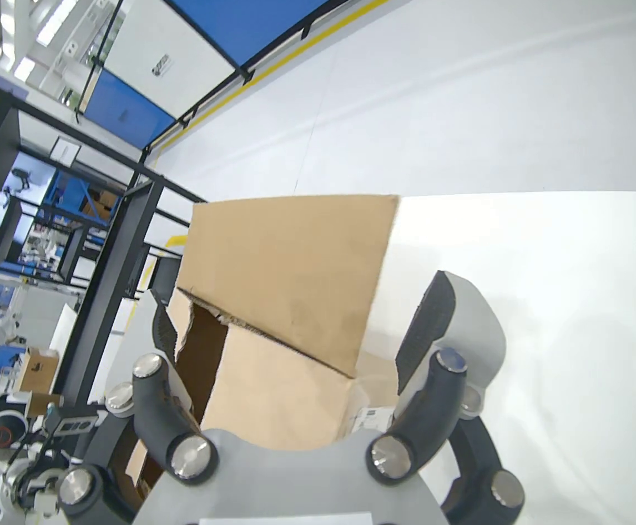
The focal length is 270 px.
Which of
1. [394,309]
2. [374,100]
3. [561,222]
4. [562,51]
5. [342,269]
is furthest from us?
[374,100]

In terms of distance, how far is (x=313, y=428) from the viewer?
0.168 m

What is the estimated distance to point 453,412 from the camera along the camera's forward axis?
0.064 metres

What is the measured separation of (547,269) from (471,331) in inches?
9.50

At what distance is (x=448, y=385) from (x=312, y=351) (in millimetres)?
129

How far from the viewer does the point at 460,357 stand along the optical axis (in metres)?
0.073

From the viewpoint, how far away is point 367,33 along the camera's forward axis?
167.9 centimetres

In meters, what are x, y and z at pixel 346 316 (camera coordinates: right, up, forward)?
(0.017, -0.036, 0.176)

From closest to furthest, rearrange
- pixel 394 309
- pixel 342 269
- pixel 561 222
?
pixel 342 269, pixel 561 222, pixel 394 309

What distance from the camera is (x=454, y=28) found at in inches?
48.76

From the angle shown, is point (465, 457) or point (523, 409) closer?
point (465, 457)

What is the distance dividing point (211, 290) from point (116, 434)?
0.236 meters

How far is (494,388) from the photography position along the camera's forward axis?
249 mm

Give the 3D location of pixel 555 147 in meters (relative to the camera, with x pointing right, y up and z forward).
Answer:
(0.738, 0.354, 0.816)

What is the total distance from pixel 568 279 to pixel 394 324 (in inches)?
6.68

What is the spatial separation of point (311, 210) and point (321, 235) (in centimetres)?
2.6

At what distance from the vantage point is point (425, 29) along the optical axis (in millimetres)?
1357

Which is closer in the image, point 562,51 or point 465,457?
point 465,457

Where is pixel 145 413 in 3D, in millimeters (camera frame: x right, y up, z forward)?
(-43, -38, 63)

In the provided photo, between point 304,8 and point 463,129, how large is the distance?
179.8 cm

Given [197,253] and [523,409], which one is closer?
[523,409]

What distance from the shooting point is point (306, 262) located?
0.209m

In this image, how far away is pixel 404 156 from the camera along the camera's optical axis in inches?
45.88
